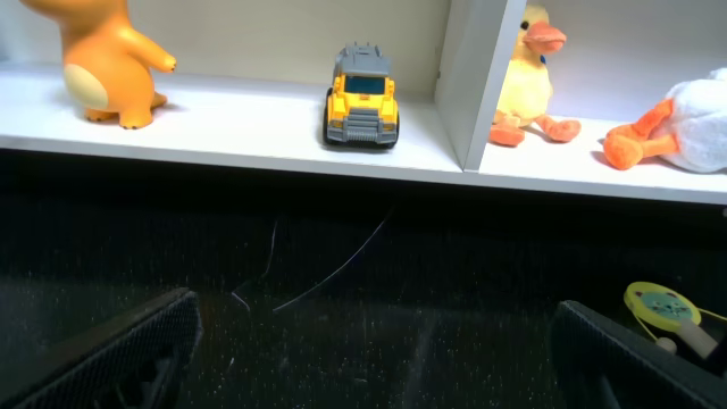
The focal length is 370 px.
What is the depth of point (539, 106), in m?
0.346
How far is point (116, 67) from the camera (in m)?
0.286
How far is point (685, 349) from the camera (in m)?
0.271
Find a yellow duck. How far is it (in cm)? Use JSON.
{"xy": [526, 94], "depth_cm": 34.2}
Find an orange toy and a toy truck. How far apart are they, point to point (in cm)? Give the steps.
Orange toy: at (109, 52), depth ≈ 28.2 cm
Toy truck: at (361, 107), depth ≈ 28.1 cm
Difference across the image ≈ 20.0 cm
Depth difference = 28.2 - 28.1 = 0.1 cm
Total distance = √(difference across the image² + depth difference²) = √(20.0² + 0.1²) = 20.0 cm
